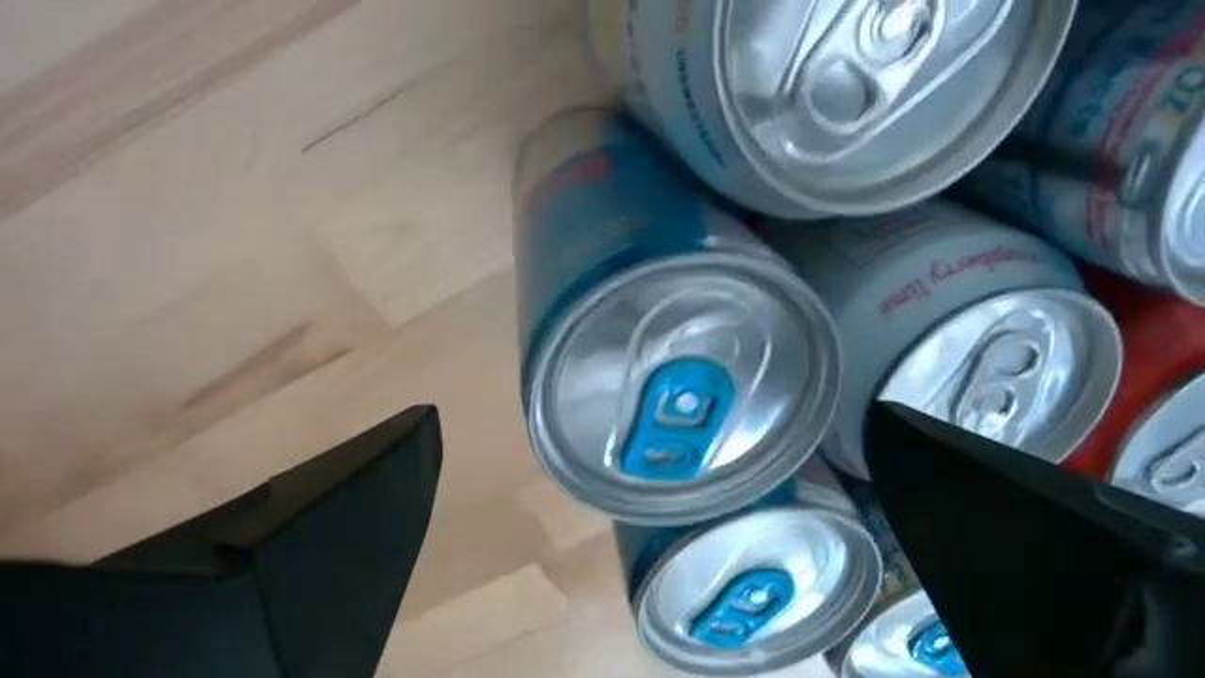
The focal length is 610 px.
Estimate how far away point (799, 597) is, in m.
0.134
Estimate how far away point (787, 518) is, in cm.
12.4
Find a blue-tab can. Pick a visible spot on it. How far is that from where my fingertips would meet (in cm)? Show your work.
Where the fingertips would meet: at (656, 446), depth ≈ 10.9 cm
Blue-tab can: at (750, 582), depth ≈ 12.7 cm
Ahead = object depth − fingertip depth = 12.7 − 10.9 = 1.8 cm
Right of the fingertips ≈ 2.2 cm
Down from the fingertips ≈ 3.2 cm
Distance = √(ahead² + right² + down²) = √(1.8² + 2.2² + 3.2²) = 4.3 cm
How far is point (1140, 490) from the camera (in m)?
0.148
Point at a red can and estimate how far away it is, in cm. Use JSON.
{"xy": [1126, 454], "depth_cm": 14.0}
